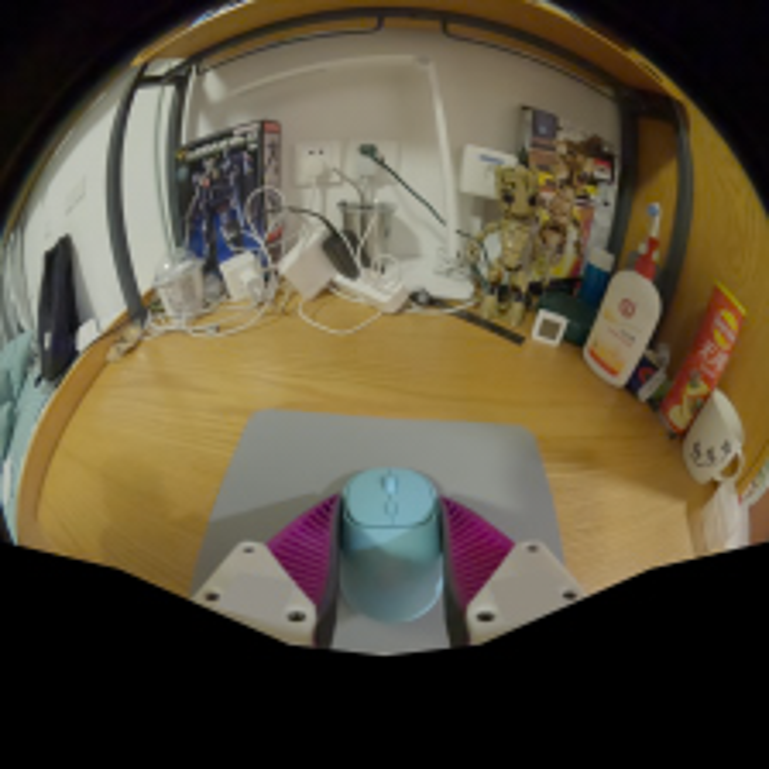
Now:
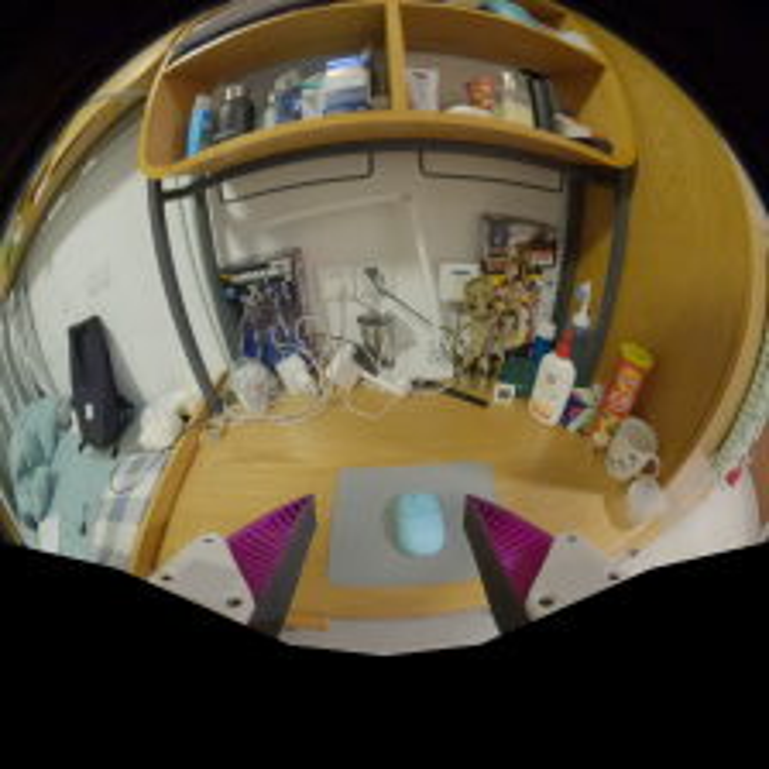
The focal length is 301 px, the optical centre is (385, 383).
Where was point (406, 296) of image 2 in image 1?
[413, 181]
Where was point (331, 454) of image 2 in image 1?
[253, 384]
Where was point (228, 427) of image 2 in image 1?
[142, 341]
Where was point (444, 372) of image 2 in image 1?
[459, 291]
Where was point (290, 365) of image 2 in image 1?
[237, 262]
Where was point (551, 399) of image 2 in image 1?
[623, 343]
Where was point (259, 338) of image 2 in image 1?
[207, 229]
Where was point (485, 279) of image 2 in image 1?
[527, 170]
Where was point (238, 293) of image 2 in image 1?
[191, 172]
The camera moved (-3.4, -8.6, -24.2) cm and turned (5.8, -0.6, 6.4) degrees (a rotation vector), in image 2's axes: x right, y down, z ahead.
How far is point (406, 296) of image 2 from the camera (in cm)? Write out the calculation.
Same point in image 1: (413, 181)
Lens distortion: too large to triangulate
Estimated depth: about 71.0 cm
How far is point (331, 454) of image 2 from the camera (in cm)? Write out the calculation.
Same point in image 1: (253, 384)
Lens distortion: too large to triangulate
Estimated depth: about 53.7 cm
